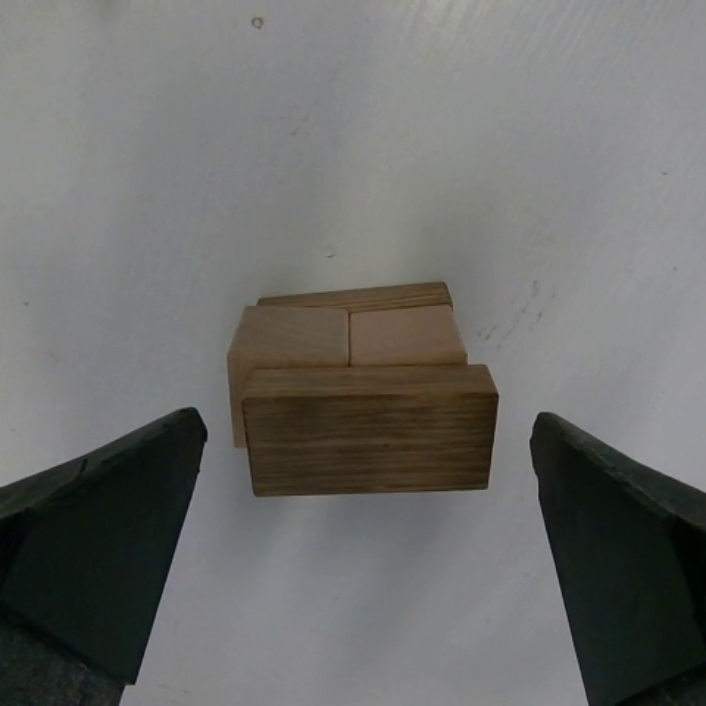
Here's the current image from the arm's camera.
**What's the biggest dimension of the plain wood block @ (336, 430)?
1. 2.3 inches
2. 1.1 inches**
1

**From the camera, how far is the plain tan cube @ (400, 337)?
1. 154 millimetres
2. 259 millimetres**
1

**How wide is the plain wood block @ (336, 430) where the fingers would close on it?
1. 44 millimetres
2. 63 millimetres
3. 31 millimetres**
3

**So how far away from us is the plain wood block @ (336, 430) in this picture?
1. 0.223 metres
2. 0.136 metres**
2

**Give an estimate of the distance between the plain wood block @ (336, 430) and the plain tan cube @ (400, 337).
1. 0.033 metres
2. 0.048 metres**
1

